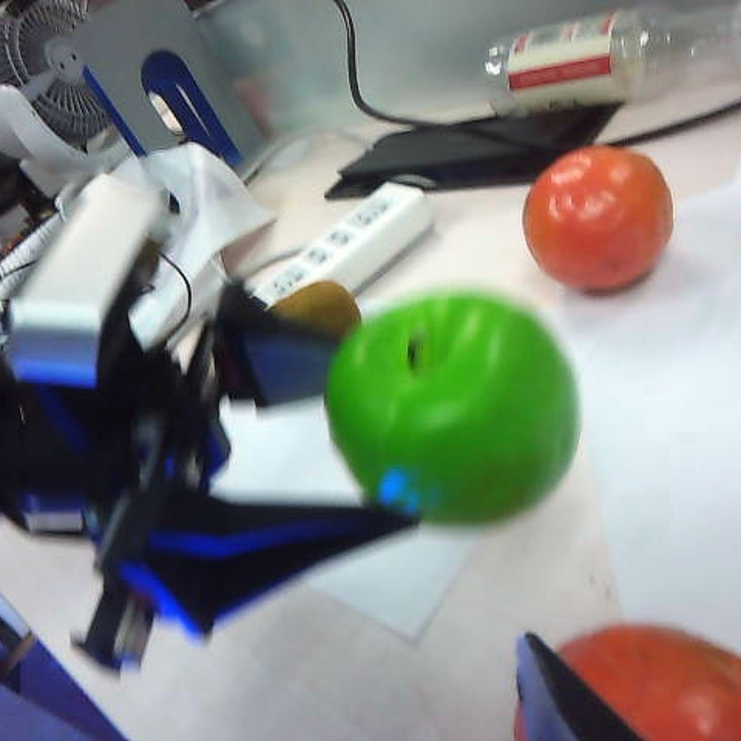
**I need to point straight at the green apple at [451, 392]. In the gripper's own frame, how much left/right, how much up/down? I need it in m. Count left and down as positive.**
-0.047, 0.028

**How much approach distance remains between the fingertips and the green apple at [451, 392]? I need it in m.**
0.105

